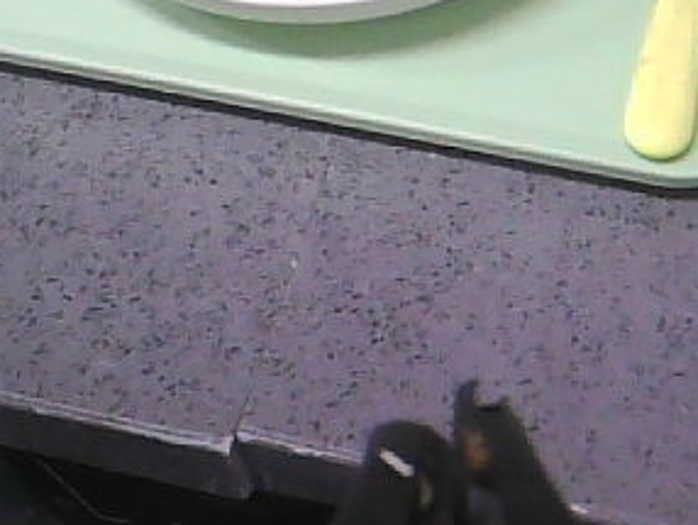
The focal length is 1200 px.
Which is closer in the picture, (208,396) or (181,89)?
(208,396)

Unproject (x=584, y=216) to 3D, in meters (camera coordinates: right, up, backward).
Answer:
(0.073, 0.014, -0.367)

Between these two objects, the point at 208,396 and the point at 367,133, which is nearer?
the point at 208,396

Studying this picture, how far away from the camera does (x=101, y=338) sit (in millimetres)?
359

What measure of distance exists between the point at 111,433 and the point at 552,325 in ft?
0.423

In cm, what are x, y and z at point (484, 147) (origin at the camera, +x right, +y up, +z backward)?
(4.3, 3.6, -37.7)

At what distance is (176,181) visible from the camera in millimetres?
385

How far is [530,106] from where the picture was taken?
388mm

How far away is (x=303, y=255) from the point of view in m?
0.368

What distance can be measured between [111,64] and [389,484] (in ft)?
1.062

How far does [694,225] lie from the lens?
362mm

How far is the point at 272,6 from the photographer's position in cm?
37.9

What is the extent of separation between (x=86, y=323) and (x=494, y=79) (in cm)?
15.1

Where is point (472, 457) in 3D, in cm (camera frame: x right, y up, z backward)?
(1.1, -1.7, -10.4)

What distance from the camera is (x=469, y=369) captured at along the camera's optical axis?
1.128ft

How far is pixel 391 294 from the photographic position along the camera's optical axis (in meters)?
0.358

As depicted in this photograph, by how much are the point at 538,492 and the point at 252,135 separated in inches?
12.02

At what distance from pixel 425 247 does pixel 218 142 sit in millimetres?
79

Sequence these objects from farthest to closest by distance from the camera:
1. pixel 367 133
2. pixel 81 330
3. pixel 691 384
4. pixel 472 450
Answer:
pixel 367 133
pixel 81 330
pixel 691 384
pixel 472 450

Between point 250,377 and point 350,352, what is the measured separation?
0.096 feet

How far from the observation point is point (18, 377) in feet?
1.162

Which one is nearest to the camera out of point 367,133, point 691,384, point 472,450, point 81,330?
point 472,450

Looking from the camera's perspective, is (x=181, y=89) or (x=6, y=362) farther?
(x=181, y=89)
